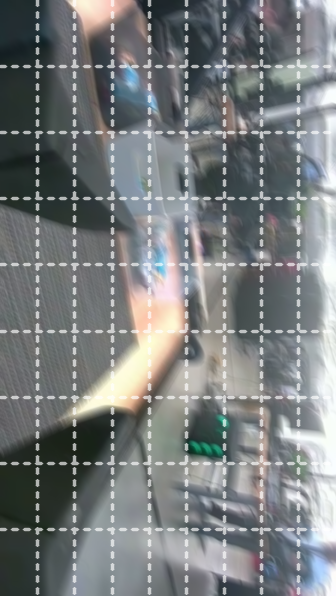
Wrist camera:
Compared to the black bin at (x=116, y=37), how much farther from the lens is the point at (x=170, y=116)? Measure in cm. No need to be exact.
I'd say 19 centimetres.
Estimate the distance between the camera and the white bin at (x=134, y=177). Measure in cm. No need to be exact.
44 centimetres or so.
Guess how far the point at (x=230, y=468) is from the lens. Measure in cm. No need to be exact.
303 centimetres from the camera.
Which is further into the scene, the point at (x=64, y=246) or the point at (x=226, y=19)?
Probably the point at (x=226, y=19).
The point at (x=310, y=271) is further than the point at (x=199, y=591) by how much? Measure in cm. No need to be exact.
My estimate is 110 centimetres.
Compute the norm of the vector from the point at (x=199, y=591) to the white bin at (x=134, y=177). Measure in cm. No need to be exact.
Somewhere around 459 centimetres.
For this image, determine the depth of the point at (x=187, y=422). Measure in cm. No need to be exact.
337 centimetres from the camera.
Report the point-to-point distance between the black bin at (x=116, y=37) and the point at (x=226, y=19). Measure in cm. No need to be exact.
Just about 33 centimetres.
